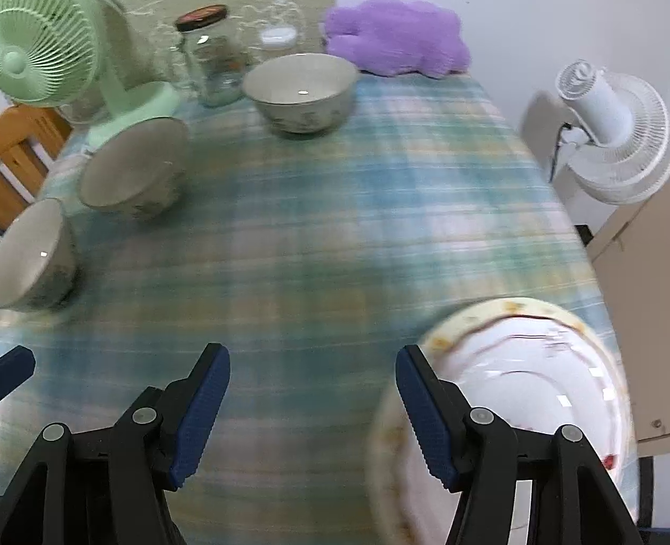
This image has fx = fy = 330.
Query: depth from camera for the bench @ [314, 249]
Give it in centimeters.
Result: 28.2
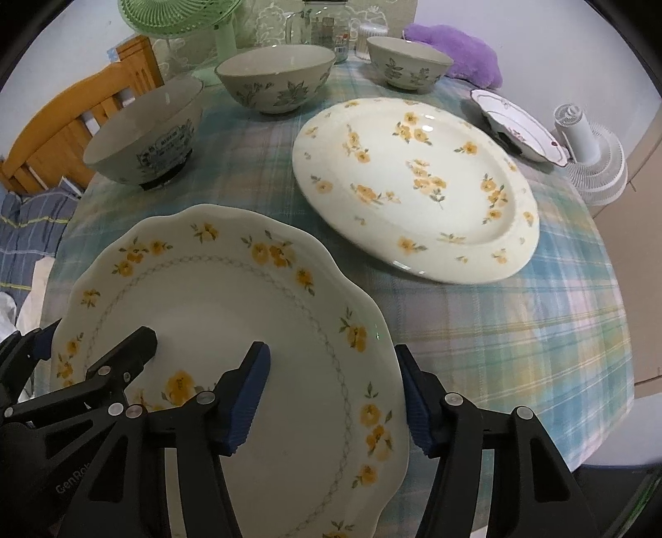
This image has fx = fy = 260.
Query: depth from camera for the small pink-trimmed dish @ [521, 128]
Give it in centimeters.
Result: 26.9
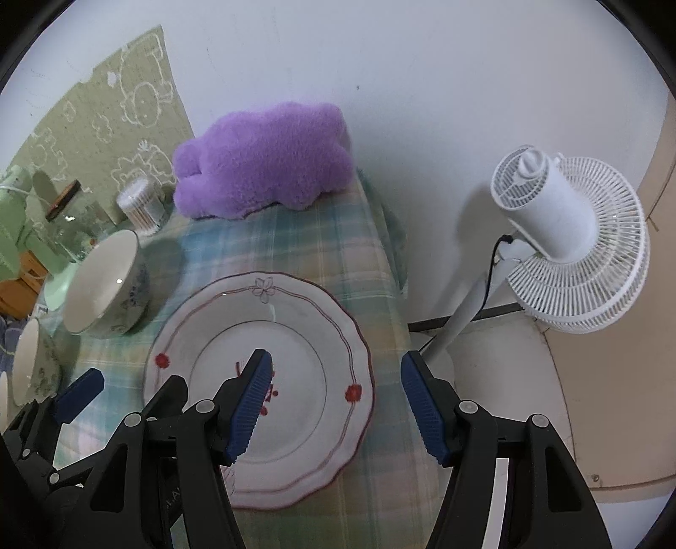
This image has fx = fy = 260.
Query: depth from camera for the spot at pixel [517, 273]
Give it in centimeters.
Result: 34.4
